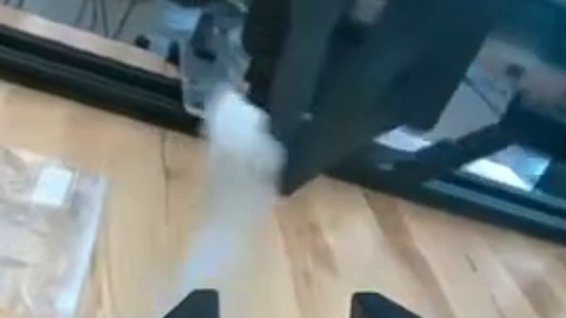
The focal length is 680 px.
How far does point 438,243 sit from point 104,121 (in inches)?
11.88

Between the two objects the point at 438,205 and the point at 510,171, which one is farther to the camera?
the point at 510,171

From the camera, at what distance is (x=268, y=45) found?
22.4 cm

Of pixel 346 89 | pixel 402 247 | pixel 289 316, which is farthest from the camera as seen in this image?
pixel 402 247

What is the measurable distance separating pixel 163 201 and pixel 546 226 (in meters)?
0.410

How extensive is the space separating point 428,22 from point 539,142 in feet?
0.233

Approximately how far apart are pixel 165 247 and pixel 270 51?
0.769 feet

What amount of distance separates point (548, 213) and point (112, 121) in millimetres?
461

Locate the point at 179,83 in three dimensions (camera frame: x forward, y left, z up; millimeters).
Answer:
(632, 96, 69)

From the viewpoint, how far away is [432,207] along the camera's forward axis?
0.661 m

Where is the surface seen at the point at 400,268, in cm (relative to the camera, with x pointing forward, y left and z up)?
(52.9, -9.0, -8.5)

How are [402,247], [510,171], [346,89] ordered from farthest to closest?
[510,171]
[402,247]
[346,89]

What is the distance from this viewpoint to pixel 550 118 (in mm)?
240

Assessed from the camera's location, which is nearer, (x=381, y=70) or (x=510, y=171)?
(x=381, y=70)

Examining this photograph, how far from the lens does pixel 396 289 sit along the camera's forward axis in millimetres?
499

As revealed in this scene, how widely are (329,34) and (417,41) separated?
0.025m

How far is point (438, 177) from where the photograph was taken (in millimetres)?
683

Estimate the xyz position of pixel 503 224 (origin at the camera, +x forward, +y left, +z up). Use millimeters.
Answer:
(685, -215, -65)

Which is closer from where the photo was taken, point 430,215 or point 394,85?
point 394,85

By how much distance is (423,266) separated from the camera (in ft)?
1.795

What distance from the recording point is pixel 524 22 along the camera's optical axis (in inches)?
8.62

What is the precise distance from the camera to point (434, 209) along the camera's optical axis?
0.657 metres

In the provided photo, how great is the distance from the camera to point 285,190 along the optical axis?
0.602 ft
